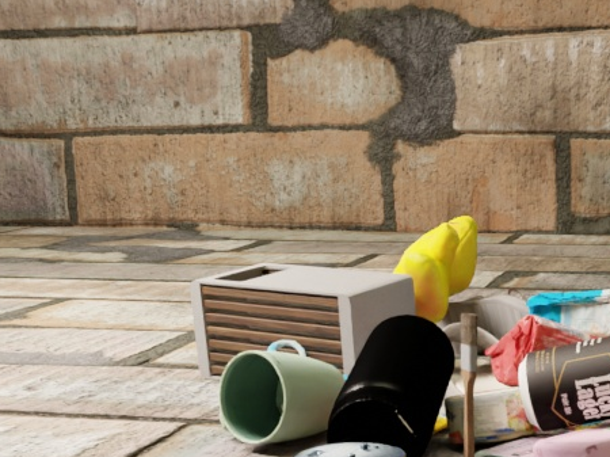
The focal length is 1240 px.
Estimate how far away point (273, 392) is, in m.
1.120
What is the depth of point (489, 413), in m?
1.119
